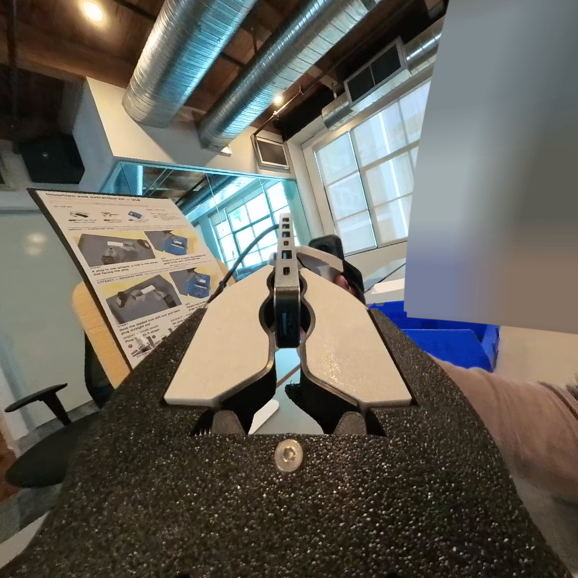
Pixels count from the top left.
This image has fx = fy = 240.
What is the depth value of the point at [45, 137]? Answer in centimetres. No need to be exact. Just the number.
277
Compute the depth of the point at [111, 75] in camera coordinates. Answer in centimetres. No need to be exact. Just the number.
243
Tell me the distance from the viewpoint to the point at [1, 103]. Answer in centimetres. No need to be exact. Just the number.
242
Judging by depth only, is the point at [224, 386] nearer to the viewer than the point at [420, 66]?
Yep
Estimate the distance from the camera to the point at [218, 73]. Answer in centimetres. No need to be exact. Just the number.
302
